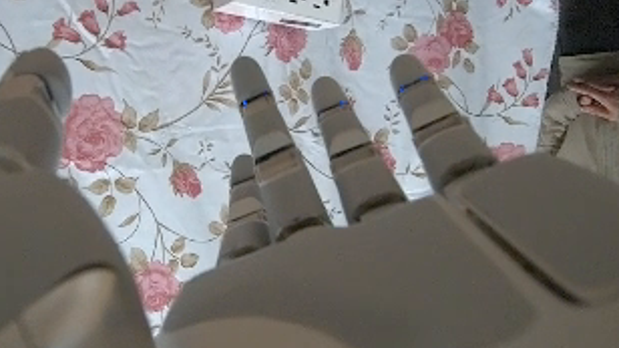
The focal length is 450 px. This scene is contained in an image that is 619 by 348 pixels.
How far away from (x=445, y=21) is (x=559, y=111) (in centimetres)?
70.5

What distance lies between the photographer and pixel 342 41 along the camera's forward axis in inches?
23.78

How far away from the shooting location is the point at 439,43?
637 mm

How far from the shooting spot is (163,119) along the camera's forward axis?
0.500 m

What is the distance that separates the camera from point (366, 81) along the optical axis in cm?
62.9

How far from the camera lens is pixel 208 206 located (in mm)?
544

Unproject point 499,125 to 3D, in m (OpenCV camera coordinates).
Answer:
(0.263, -0.068, 0.687)

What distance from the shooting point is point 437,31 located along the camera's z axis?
63.1cm

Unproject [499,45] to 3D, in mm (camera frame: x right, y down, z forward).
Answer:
(258, -170, 661)

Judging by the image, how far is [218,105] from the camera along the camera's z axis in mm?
531

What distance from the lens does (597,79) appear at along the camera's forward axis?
1.140 m

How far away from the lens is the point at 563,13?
4.034ft

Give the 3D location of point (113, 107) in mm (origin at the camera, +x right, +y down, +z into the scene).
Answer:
(-221, -69, 470)

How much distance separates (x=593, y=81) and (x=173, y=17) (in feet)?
3.388

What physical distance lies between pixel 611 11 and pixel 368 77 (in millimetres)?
840
